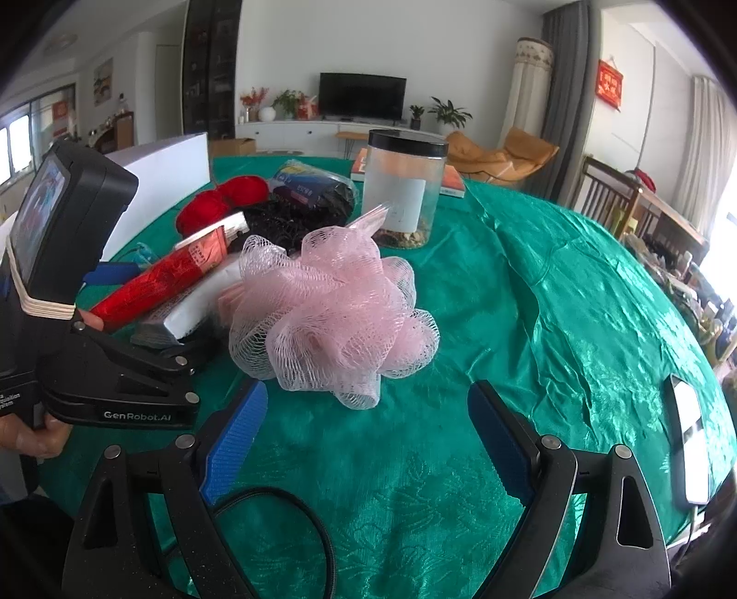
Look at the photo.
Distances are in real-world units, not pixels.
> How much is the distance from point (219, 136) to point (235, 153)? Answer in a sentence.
My estimate is 617 millimetres.
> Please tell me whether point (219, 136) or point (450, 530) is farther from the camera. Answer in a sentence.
Point (219, 136) is further.
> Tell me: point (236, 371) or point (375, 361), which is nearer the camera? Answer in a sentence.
Point (375, 361) is closer to the camera.
